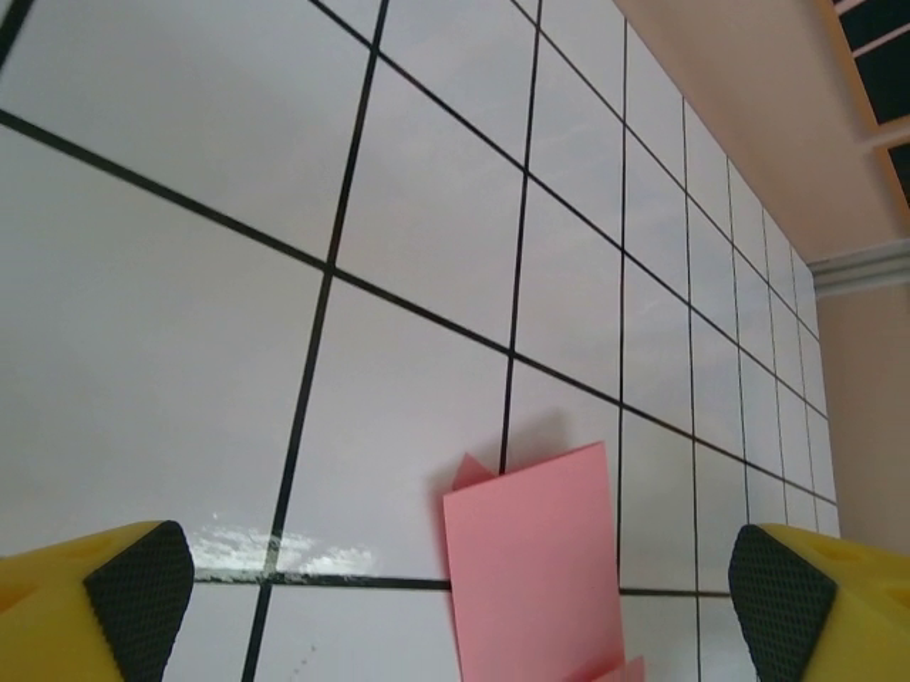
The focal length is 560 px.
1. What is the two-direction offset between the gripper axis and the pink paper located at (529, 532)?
Move 3.1 cm to the right and 10.8 cm down.
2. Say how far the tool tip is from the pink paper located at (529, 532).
It measures 15.9 cm.
